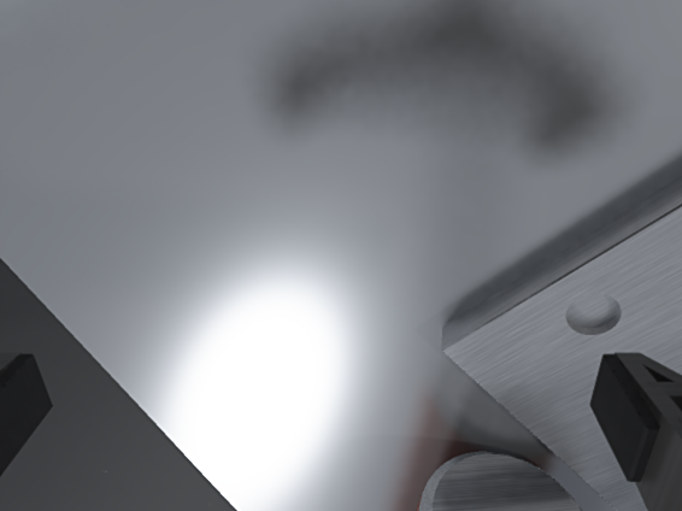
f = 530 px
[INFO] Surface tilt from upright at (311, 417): 90°
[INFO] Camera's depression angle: 56°
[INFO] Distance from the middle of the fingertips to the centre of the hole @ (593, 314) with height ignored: 7 centimeters
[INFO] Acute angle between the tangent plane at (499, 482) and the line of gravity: 0°
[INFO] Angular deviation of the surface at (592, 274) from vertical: 90°
